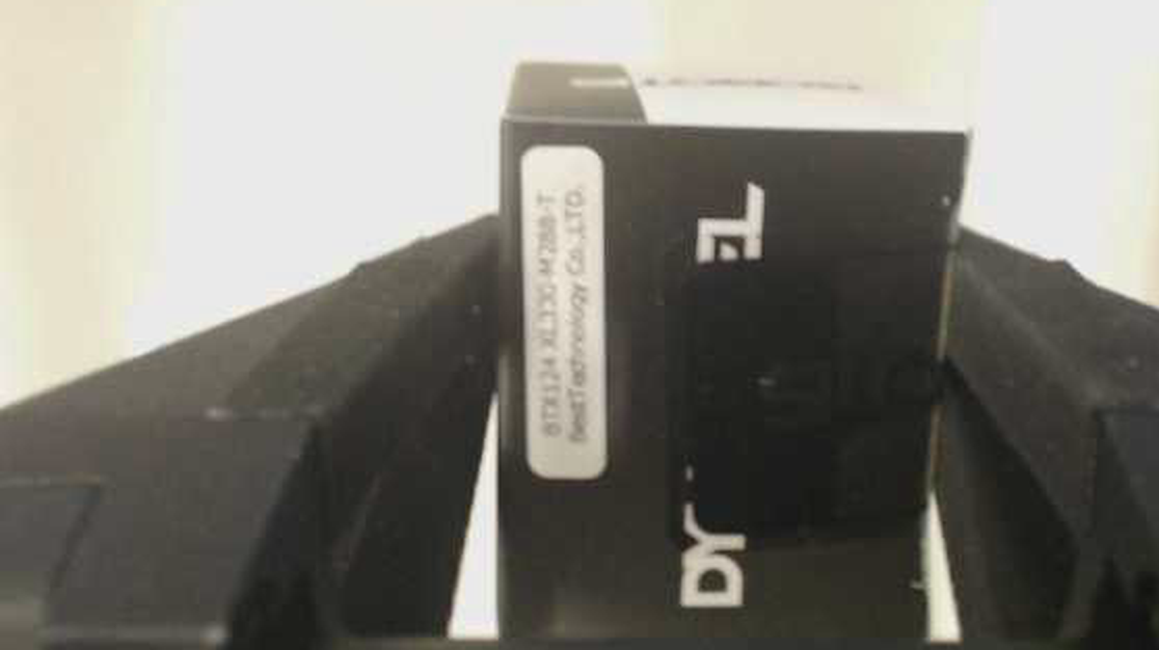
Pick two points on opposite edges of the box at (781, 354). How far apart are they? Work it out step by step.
Actual span ≈ 4.4 cm
Edge pixels: (501, 350), (938, 357)
Span in pixels = √((938 - 501)² + (357 - 350)²) = 437 px
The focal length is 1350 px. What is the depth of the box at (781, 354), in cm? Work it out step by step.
Depth = focal length · actual span / span in pixels = 1350 · 4.4 / 437 = 13.6 cm
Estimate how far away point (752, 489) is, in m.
0.140
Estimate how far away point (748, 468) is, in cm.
13.9
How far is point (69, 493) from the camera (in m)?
0.083
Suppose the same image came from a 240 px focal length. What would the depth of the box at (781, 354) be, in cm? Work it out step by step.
Depth = focal length · actual span / span in pixels = 240 · 4.4 / 437 = 2.4 cm
